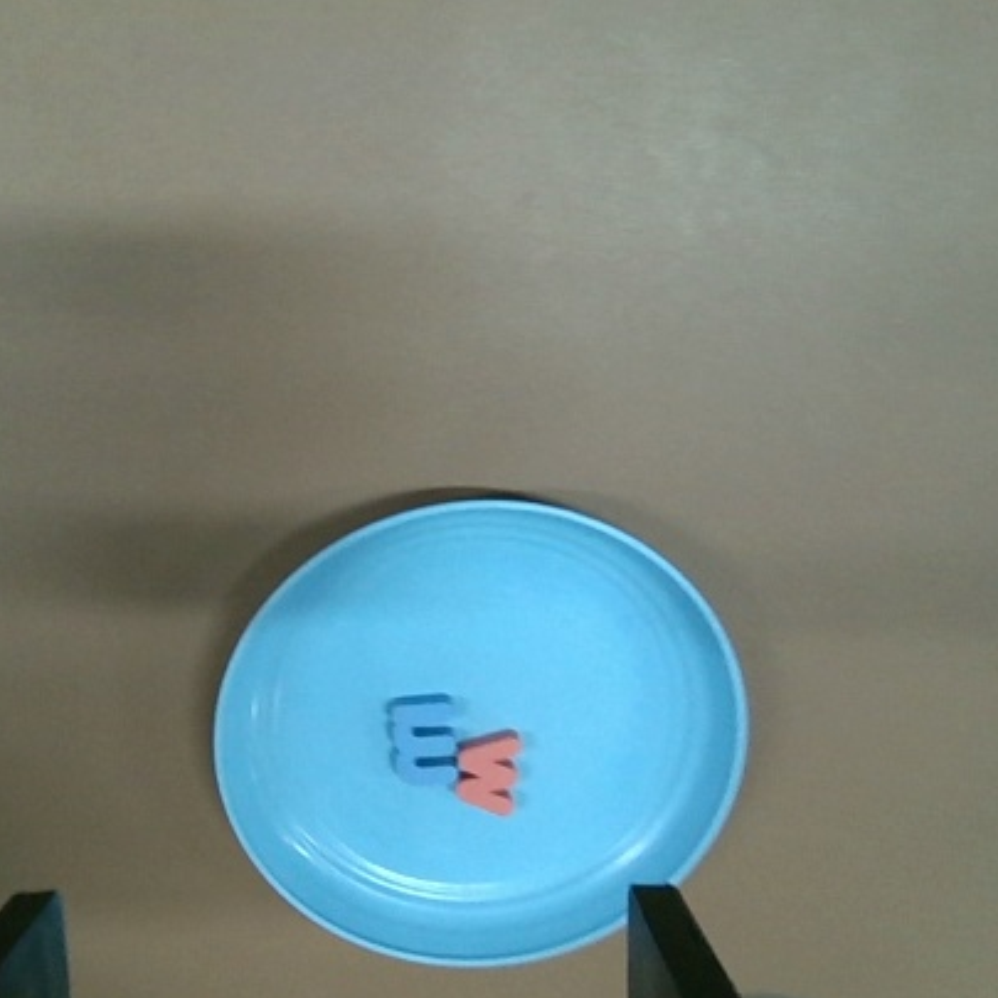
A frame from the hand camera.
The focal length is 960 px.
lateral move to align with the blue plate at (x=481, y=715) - 4.0 cm to the right
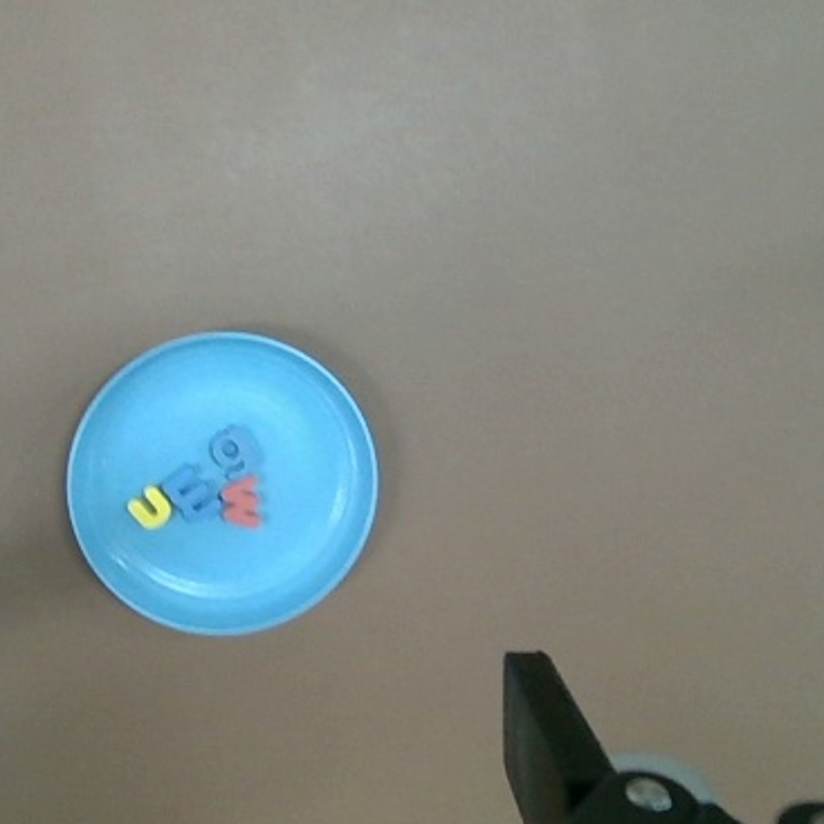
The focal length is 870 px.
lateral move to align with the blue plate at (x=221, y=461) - 4.3 cm to the left
